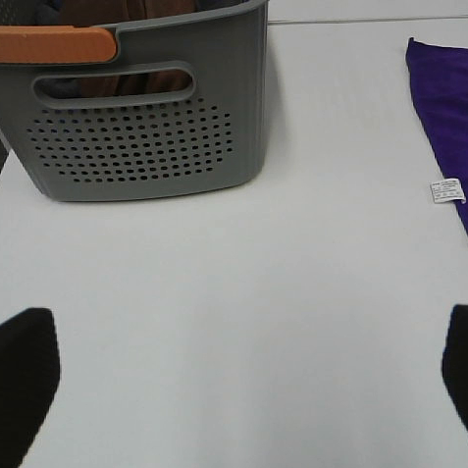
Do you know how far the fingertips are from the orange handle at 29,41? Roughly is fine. 30 cm.
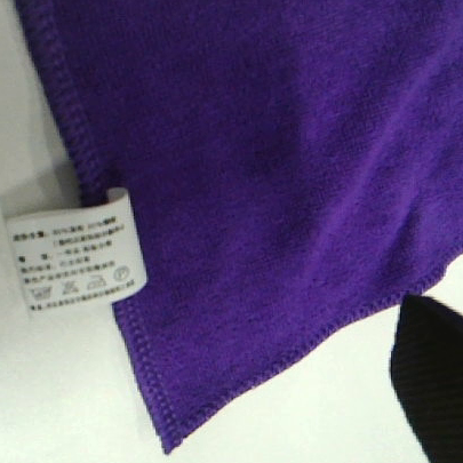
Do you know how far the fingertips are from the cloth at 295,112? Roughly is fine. 7 cm.
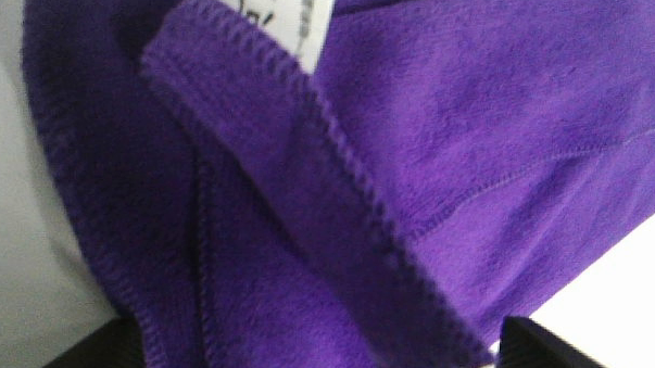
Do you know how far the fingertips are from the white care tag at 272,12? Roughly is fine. 8 cm.
